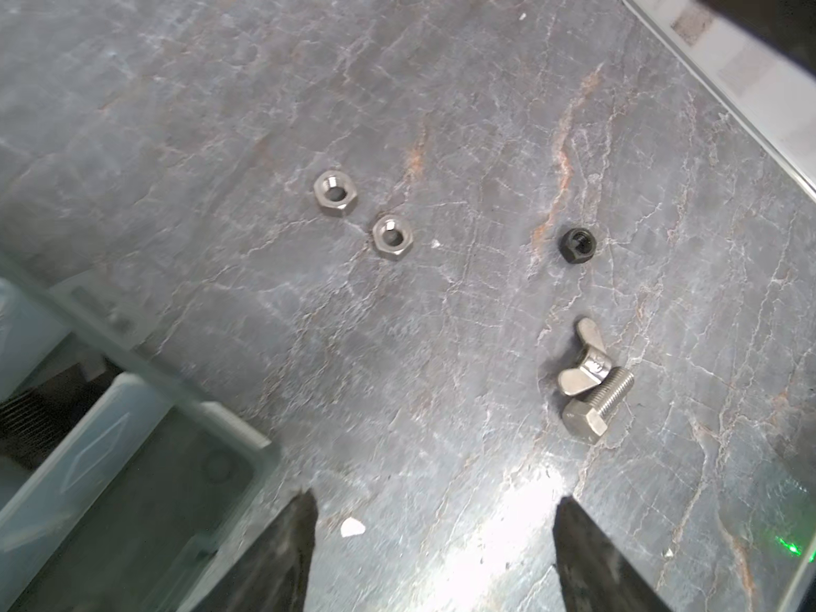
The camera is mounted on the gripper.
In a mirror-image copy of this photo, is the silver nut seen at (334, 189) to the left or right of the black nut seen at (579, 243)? right
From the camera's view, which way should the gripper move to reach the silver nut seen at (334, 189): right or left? left
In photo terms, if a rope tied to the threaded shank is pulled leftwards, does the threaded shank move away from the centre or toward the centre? toward the centre
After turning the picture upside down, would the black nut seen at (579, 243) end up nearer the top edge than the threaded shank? no
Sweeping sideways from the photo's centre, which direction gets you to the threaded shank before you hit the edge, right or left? right
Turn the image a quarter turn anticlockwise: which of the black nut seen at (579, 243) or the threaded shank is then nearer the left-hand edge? the black nut
